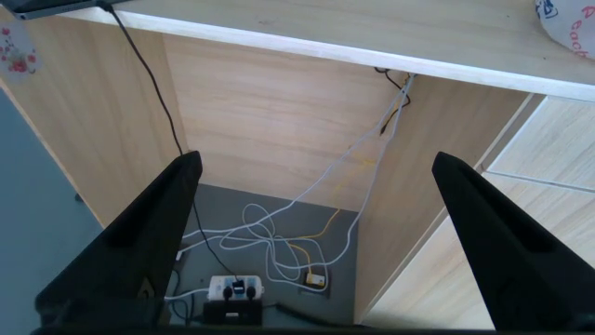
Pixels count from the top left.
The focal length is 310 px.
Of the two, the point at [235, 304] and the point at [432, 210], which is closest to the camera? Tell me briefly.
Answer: The point at [432, 210] is closer to the camera.
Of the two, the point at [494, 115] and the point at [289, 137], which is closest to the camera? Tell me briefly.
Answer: The point at [494, 115] is closer to the camera.
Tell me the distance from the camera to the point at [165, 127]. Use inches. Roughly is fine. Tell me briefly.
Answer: Depth: 38 in.
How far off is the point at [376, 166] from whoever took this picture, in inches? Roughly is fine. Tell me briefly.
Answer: Approximately 43 in.
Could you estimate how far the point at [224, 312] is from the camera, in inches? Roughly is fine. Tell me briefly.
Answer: Approximately 40 in.
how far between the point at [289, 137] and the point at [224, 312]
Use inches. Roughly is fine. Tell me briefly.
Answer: They're about 25 in apart.
